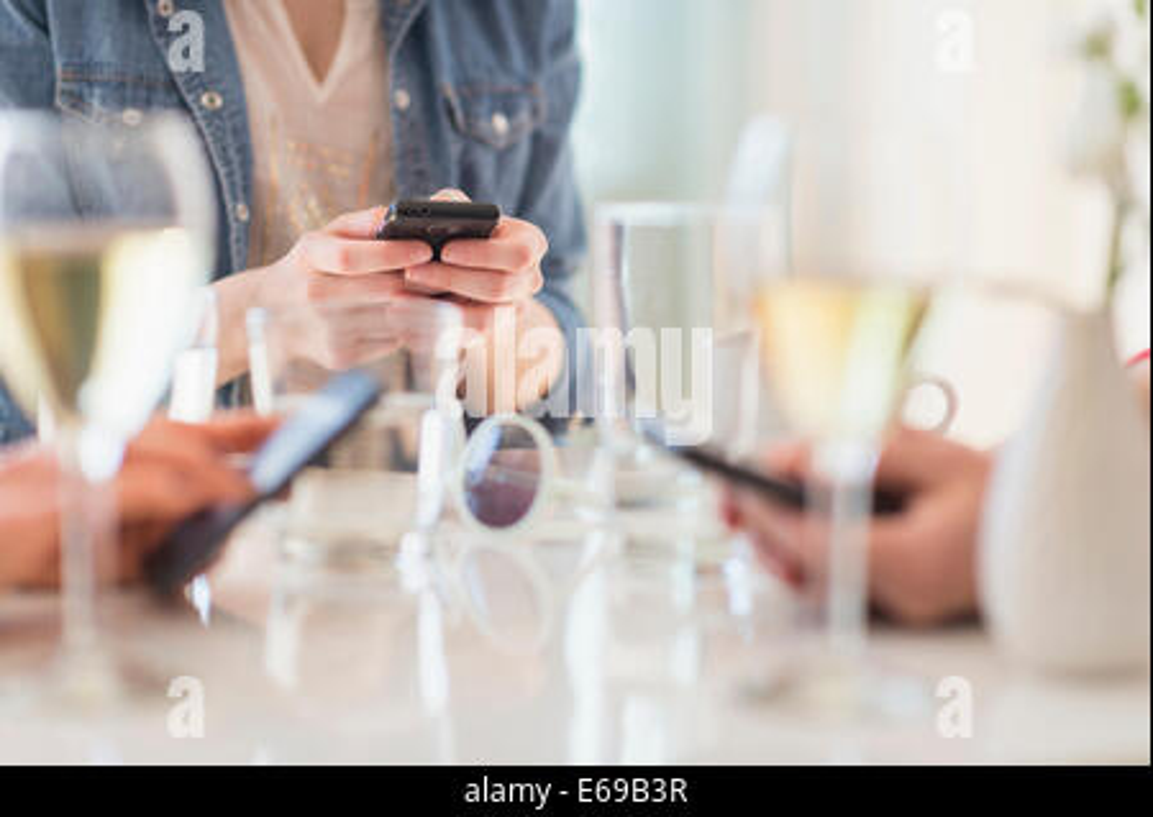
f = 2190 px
**Question:** What's the sunglasses lens's width? Answer in cm.
**Answer:** 5.2 cm

**Question:** What is the longest dimension of the champagne flute near column 846, row 431? Answer in cm.
**Answer:** 17.3 cm

**Question:** What is the depth value of the sunglasses lens? Answer in cm.
**Answer:** 111.3 cm

**Question:** Okay, and how long is the dark phone case near column 283, row 457? Answer in cm.
**Answer:** 13.2 cm

